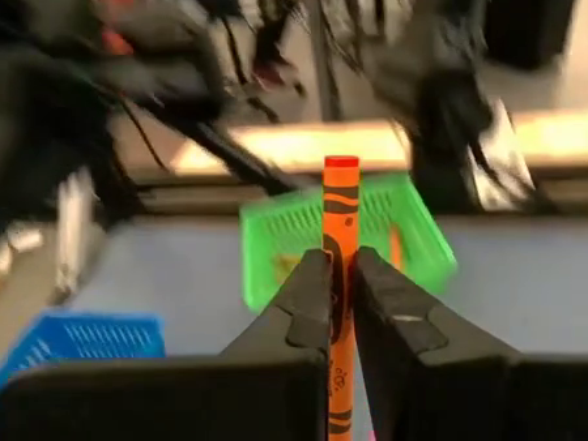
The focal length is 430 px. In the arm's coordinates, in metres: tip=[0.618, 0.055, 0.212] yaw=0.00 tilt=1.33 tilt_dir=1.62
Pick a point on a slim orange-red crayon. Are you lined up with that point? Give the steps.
Slim orange-red crayon: pixel (340, 226)
Where the gripper would land if it went straight down: (341, 276)
Gap right in the picture ~ 0.002 m
Gap up in the picture ~ -0.001 m
Picture right, in the arm's axes = (cos(yaw), sin(yaw)) = (cos(0.00), sin(0.00)) = (1.000, 0.000)
Picture up, in the arm's axes = (-sin(yaw), cos(yaw)) = (0.000, 1.000)
Move = gap right * picture right + gap up * picture up = 0.002 * (1.000, 0.000) + (-0.001) * (0.000, 1.000) = (0.002, -0.001) m
New position = tip + move = (0.618, 0.055) + (0.002, -0.001) = (0.620, 0.054) m
Length of the move = sqrt(0.002**2 + (-0.001)**2) = 0.002 m
Lined up (within 0.02 m)? 0.002 < 0.02, so yes
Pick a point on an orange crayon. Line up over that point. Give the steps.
Orange crayon: pixel (340, 252)
Where the gripper would land if it went straight down: (341, 276)
Gap right in the picture ~ 0.001 m
Gap up in the picture ~ -0.005 m, ignoring height (the point only appears above the landing spot because of the viewpoint)
Picture right, in the arm's axes = (cos(yaw), sin(yaw)) = (cos(0.00), sin(0.00)) = (1.000, 0.000)
Picture up, in the arm's axes = (-sin(yaw), cos(yaw)) = (0.000, 1.000)
Move = gap right * picture right + gap up * picture up = 0.001 * (1.000, 0.000) + (-0.005) * (0.000, 1.000) = (0.001, -0.005) m
New position = tip + move = (0.618, 0.055) + (0.001, -0.005) = (0.619, 0.050) m
Length of the move = sqrt(0.001**2 + (-0.005)**2) = 0.005 m
Lined up already (within 0.02 m)? 0.005 < 0.02, so yes
